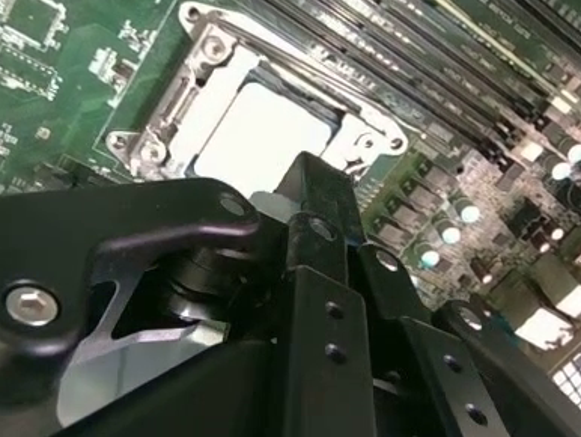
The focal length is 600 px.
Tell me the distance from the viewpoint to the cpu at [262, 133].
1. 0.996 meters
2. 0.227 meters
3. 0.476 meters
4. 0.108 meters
2
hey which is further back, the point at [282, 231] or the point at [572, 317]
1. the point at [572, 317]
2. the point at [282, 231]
1
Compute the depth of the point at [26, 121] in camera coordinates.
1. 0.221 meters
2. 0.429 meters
1
